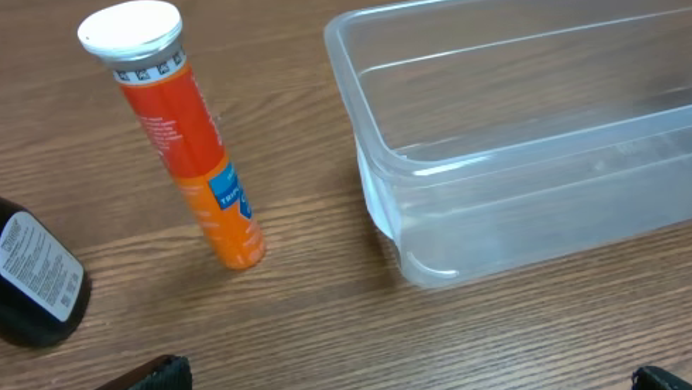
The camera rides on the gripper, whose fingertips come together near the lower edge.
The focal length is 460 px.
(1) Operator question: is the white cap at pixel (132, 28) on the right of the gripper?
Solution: nope
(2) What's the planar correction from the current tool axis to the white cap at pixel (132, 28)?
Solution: Move 9.6 centimeters left and 6.2 centimeters up.
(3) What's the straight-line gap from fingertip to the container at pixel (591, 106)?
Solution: I'd put it at 31.2 centimeters.
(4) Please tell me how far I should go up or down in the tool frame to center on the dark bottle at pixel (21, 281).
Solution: Move 4.2 centimeters down.
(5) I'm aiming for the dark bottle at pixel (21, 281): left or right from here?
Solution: Left, that's it.
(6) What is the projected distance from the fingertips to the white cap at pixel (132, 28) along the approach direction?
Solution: I'd say 10.1 centimeters.
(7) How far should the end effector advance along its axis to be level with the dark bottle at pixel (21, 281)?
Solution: About 9.9 centimeters along the axis.
